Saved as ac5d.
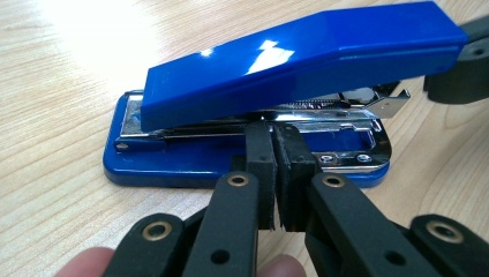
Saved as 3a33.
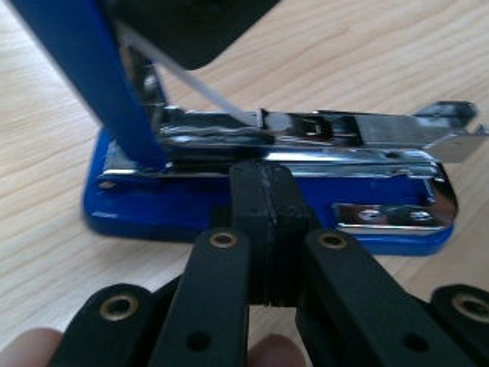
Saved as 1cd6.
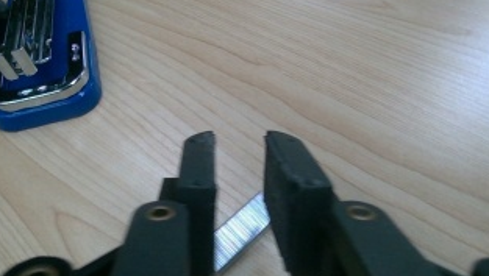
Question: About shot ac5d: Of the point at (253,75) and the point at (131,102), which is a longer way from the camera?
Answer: The point at (131,102)

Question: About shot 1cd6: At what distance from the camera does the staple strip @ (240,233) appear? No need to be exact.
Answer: About 13 cm

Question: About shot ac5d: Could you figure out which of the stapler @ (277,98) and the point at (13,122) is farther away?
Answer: The point at (13,122)

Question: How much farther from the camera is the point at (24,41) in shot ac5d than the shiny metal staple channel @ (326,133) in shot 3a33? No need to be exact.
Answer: 4 cm

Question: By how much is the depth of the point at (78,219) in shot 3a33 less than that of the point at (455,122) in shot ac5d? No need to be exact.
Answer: 4 cm

